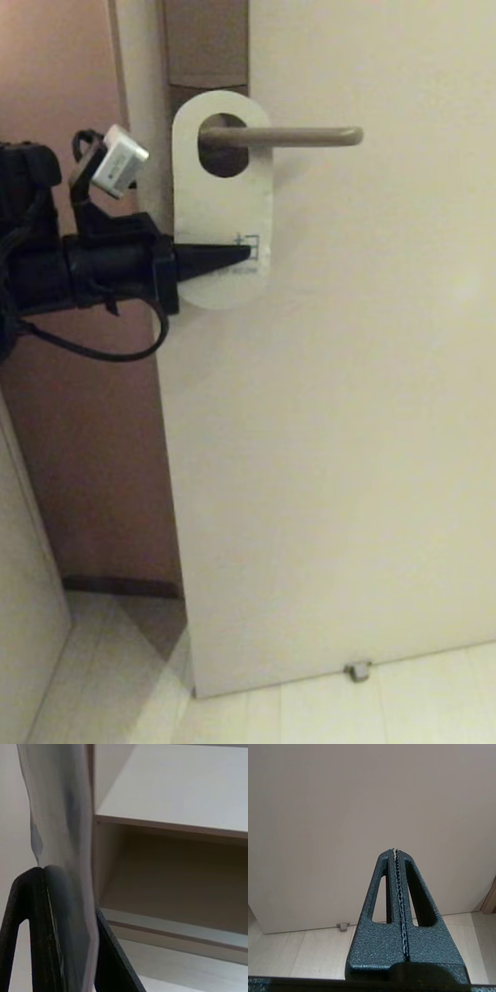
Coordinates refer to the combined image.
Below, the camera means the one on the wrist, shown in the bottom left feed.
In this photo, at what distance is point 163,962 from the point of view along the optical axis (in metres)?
1.26

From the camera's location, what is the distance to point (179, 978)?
1.23 metres

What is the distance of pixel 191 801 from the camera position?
3.903ft

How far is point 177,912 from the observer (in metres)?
1.34

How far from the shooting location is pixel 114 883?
4.617ft

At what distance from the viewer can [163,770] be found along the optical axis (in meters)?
1.33

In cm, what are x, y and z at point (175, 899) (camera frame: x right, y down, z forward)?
(14.0, 9.3, 138.5)

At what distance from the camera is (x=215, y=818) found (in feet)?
3.70

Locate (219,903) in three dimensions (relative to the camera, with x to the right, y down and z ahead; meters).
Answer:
(0.262, 0.102, 1.390)

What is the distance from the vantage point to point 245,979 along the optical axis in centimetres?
125.6
